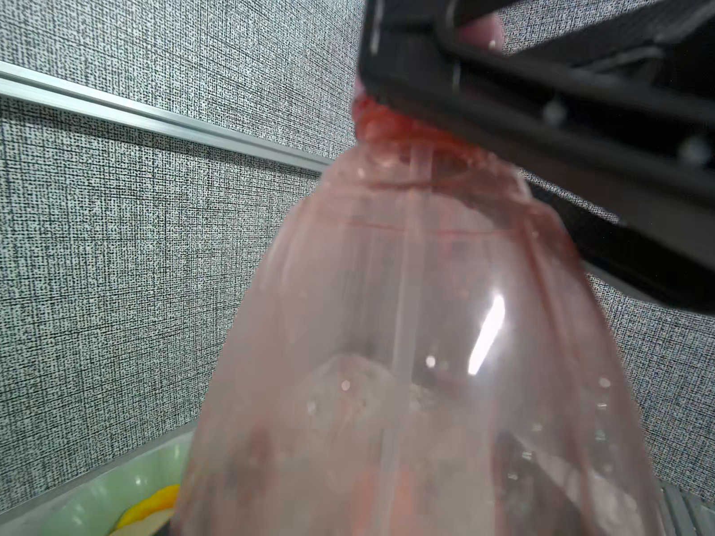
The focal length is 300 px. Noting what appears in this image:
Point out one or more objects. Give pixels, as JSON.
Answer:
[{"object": "clear pink spray bottle", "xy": [425, 347]}, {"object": "dip tube", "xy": [405, 278]}]

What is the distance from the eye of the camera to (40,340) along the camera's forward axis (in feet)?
1.257

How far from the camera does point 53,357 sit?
395mm

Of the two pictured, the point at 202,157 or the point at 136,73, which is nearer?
the point at 136,73

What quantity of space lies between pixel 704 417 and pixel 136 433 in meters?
0.927

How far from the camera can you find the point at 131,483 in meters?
0.375

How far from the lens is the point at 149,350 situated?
480 mm

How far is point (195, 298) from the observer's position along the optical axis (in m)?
0.521

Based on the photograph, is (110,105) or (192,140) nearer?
(110,105)

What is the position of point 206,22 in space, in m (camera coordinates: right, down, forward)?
(-0.213, -0.328, 0.443)

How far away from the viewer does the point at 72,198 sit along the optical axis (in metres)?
0.378

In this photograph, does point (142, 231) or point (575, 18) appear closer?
point (142, 231)

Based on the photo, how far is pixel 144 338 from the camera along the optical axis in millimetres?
471

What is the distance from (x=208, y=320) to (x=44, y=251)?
0.229 metres

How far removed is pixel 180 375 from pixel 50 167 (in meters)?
0.329

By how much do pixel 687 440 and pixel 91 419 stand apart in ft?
3.096

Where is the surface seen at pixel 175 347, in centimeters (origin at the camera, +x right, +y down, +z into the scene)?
(-30.0, 12.4, 51.0)

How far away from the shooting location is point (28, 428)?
390 mm
